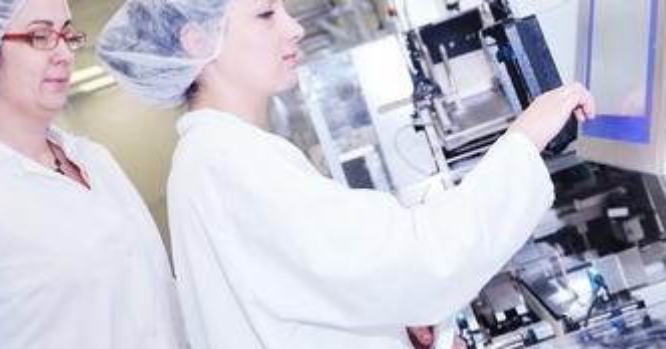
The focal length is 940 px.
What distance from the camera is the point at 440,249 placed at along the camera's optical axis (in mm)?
1000

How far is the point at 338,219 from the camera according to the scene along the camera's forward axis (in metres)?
1.03

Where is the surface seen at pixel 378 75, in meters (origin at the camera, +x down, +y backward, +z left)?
(-0.33, -3.11, -0.15)

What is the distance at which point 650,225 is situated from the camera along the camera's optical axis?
2116 millimetres

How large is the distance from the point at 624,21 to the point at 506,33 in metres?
0.37

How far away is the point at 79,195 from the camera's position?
1.65 metres

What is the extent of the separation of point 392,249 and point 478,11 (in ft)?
3.99

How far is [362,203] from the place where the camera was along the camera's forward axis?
3.40 feet

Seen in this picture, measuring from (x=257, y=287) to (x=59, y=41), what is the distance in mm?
755

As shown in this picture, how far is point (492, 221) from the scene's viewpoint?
1.01 m

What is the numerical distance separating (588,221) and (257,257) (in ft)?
4.37

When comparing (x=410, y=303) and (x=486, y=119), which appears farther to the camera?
(x=486, y=119)

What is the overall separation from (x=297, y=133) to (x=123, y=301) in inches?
149

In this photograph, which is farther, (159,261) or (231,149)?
(159,261)

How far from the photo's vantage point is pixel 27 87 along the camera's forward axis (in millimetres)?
1603

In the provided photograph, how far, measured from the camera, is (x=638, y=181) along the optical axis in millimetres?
2149

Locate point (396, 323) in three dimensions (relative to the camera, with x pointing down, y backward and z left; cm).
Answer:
(17, -106, -7)

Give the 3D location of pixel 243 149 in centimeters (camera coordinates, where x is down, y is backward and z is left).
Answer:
(-3, -110, 10)

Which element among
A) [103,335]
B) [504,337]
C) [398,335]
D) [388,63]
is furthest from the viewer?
[388,63]

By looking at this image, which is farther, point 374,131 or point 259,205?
point 374,131

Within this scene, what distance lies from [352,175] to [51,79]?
1.49 meters

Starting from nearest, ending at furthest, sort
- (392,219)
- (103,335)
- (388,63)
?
(392,219) < (103,335) < (388,63)

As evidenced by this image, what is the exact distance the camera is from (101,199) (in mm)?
1680
